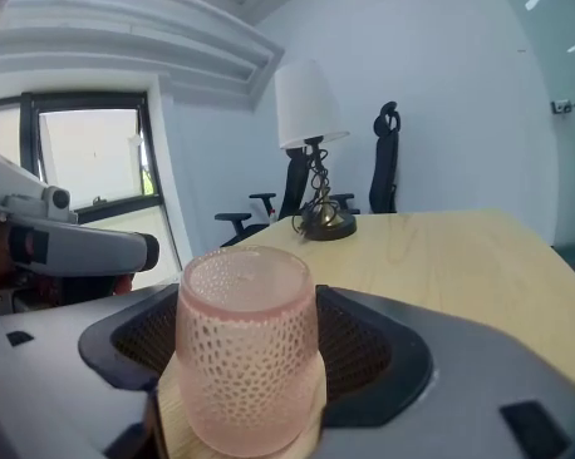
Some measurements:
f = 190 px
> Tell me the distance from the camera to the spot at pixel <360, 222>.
~46.9 cm
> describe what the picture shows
A translucent pink textured cup is up close by the gripper, with a light wood table, a white-shaded lamp, black office chairs and a window behind it.
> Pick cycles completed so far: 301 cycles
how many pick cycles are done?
301 cycles
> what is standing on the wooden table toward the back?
A lamp with a white shade and a dark round base is standing on the table.
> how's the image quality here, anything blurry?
The room is bright and mostly clear, but the gripper parts along the bottom edge look a bit blurry.
